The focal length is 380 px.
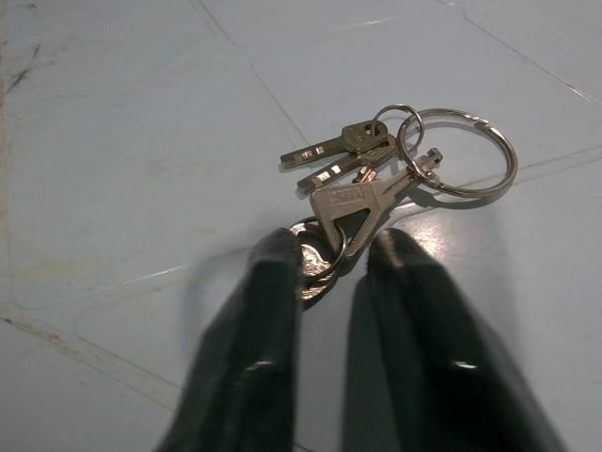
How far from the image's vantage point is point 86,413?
0.090 meters

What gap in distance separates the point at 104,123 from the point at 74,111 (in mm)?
19

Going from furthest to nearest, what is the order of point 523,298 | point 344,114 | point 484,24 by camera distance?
1. point 484,24
2. point 344,114
3. point 523,298

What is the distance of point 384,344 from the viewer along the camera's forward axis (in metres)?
0.094

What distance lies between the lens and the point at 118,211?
12.7 centimetres

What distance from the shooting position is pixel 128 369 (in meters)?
0.096

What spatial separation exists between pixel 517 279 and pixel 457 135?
0.185 feet

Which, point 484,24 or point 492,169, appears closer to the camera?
point 492,169

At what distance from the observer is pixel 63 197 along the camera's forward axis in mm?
133

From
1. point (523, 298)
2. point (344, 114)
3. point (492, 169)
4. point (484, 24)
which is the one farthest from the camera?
point (484, 24)

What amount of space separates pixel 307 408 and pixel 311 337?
0.67 inches

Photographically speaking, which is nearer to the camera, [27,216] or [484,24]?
[27,216]

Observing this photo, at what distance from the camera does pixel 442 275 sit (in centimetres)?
8.4

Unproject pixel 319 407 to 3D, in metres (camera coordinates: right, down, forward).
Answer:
(0.004, 0.042, 0.088)

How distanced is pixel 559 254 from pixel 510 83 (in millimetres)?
80

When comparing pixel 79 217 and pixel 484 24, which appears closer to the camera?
pixel 79 217

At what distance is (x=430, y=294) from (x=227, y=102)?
0.392 feet

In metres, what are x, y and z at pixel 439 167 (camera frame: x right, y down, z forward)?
(0.046, -0.018, 0.129)

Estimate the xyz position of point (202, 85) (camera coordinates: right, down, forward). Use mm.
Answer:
(-44, -59, 167)

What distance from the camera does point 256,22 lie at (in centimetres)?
19.6

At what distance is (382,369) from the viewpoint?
93 mm

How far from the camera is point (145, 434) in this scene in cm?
8.6

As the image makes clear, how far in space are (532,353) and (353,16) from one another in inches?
6.75
